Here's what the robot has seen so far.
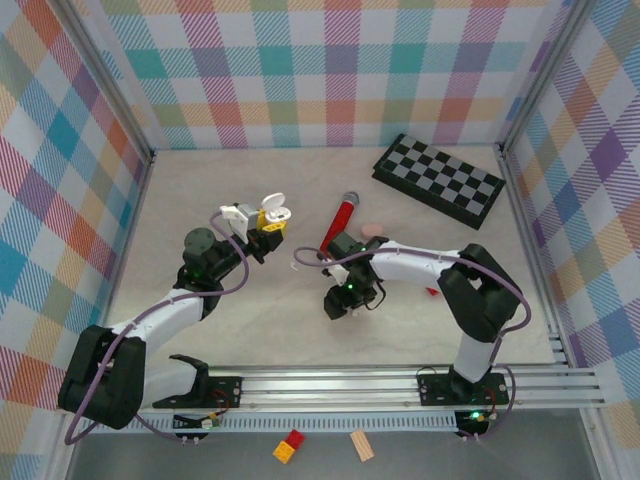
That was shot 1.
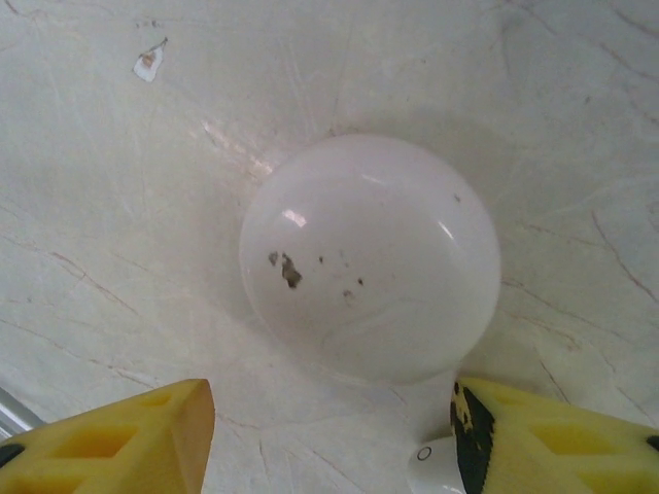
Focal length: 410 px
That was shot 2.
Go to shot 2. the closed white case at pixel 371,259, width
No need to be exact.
5 cm
